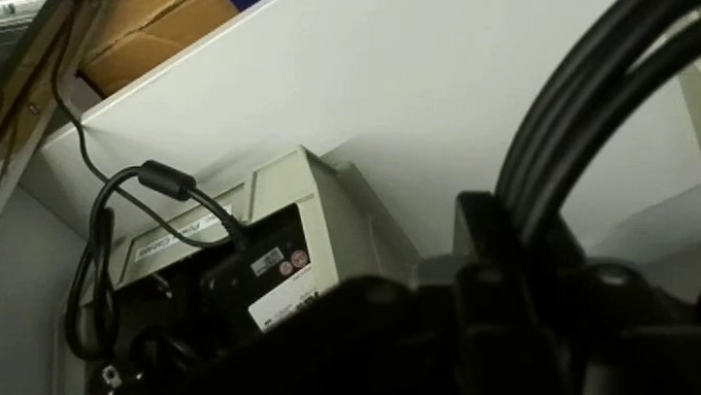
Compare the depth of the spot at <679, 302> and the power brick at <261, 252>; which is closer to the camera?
The spot at <679, 302>
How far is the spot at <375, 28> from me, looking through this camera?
52.1 cm
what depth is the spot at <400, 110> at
55.7 cm
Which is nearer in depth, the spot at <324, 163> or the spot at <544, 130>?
The spot at <544, 130>
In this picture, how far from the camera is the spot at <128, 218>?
55.9 cm
